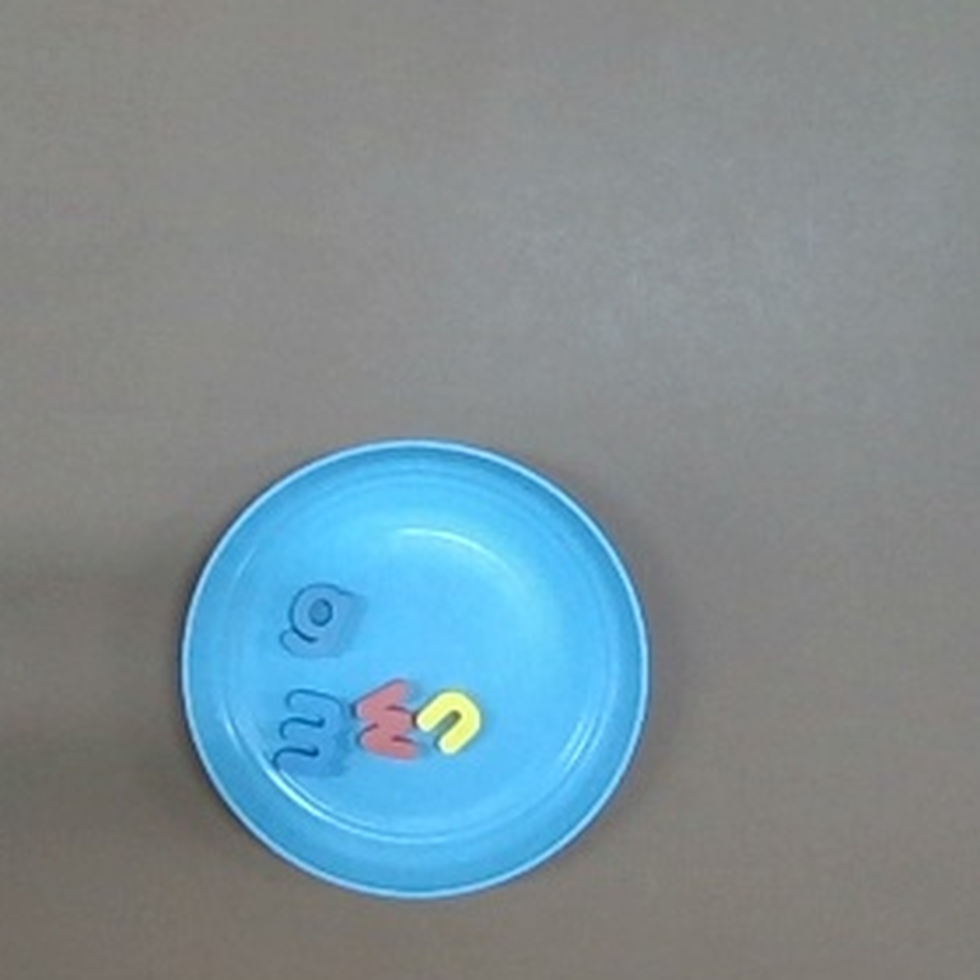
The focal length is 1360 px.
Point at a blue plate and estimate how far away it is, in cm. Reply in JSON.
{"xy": [414, 628], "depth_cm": 58.8}
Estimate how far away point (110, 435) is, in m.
0.587
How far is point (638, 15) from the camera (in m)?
0.561
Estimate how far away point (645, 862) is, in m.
0.603
